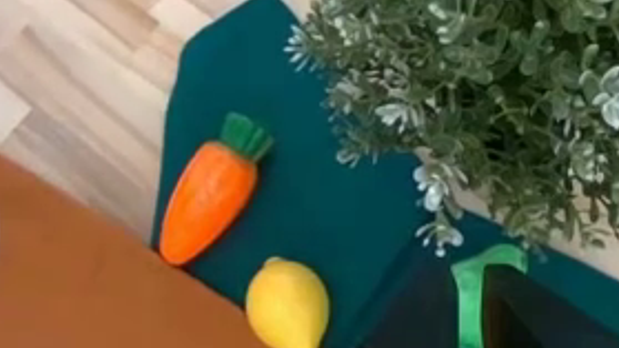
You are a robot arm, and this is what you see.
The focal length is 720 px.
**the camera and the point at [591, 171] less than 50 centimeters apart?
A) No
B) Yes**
B) Yes

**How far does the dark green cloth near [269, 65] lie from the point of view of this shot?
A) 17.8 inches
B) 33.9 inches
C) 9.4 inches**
A) 17.8 inches

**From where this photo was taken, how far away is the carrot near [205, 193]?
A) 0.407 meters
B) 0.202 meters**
A) 0.407 meters

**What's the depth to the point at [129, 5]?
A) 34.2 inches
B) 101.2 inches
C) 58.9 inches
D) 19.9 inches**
D) 19.9 inches

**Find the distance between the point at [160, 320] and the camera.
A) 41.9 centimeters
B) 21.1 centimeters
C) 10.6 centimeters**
A) 41.9 centimeters

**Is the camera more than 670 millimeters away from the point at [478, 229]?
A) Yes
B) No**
B) No

